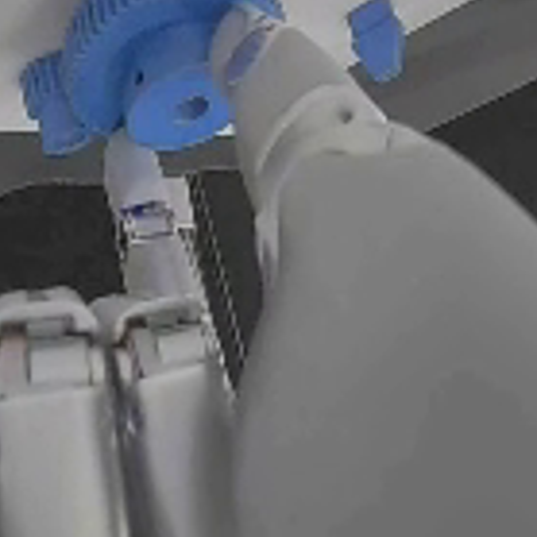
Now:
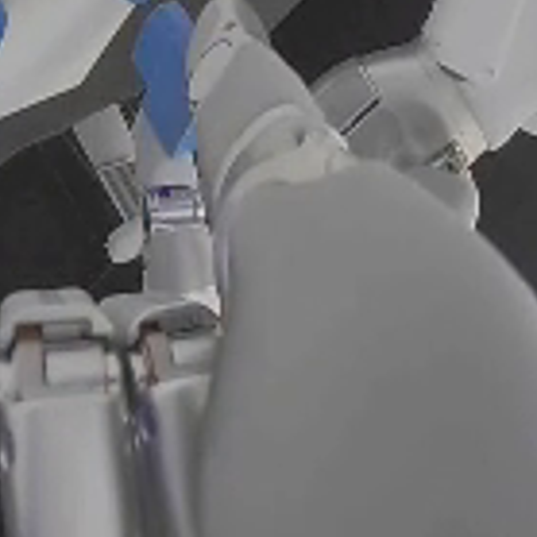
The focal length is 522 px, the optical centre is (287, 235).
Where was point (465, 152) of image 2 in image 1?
out of view
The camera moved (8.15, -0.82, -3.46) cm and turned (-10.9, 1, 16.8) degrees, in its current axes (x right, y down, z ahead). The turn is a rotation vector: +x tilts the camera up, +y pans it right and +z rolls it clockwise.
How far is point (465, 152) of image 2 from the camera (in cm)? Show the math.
In image 1: out of view, so can't triangulate
Depth ≈ 24.8 cm
